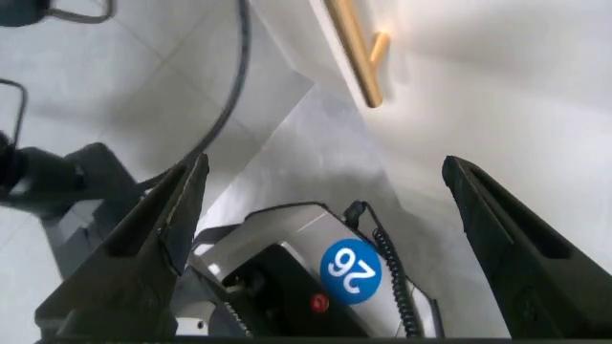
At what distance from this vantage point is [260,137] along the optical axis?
35.16 inches

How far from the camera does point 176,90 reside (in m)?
0.66

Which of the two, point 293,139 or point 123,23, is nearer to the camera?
point 123,23

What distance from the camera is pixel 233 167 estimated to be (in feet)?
2.99

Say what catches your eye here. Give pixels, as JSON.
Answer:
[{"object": "gold handle", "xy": [354, 48]}]

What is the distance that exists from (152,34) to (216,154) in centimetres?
35.0

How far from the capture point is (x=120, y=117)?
62.8cm

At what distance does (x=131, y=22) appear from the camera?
52.2 cm

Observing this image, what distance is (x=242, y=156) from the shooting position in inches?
35.57

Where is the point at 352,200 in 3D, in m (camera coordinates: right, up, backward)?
(0.115, -0.073, -0.769)

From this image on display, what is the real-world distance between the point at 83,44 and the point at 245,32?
0.29 meters

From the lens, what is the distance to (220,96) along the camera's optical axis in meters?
0.73

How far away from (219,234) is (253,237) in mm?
85

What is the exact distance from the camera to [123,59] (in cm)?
55.6

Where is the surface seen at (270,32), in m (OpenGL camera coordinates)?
(-0.080, 0.309, -0.703)

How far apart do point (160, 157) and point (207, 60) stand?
26.1cm
